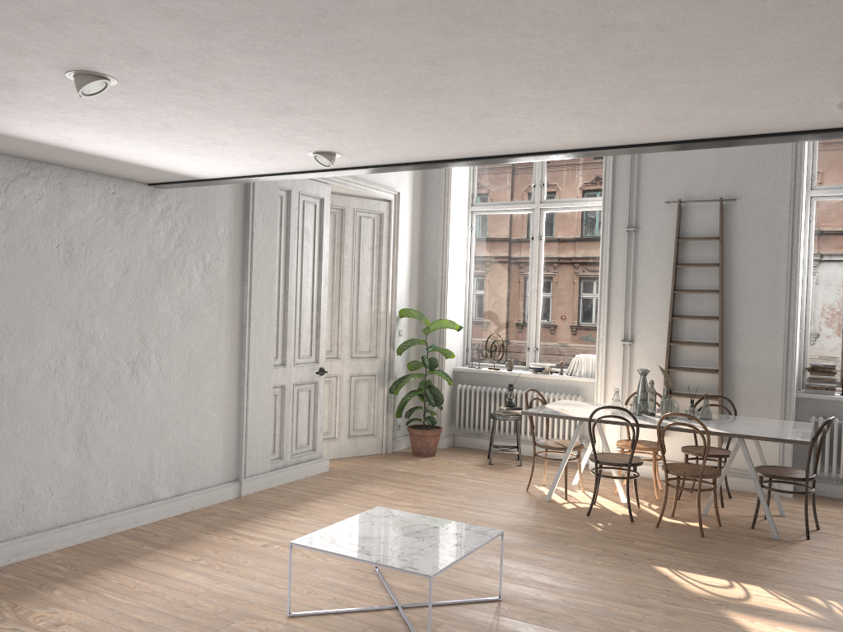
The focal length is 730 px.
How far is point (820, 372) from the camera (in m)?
6.923
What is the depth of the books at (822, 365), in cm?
693.9
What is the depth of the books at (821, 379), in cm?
693.0
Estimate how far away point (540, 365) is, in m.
8.306
